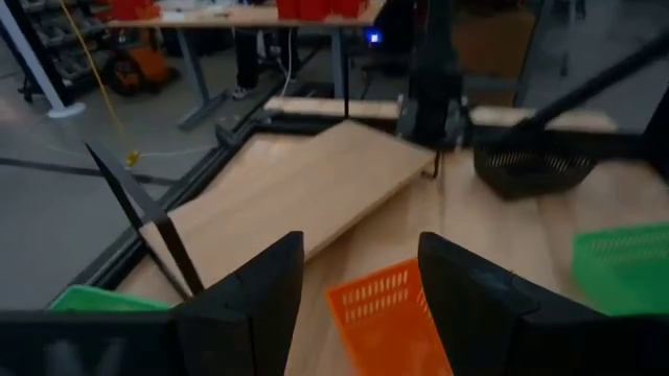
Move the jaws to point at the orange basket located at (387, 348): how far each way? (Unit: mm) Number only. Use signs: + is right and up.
(39, -202)
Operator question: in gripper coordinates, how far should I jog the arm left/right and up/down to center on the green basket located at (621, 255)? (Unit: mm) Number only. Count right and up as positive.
(320, -147)
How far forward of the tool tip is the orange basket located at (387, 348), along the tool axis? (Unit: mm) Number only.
162
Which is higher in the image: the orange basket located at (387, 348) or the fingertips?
the fingertips
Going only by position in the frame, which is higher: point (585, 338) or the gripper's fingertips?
the gripper's fingertips
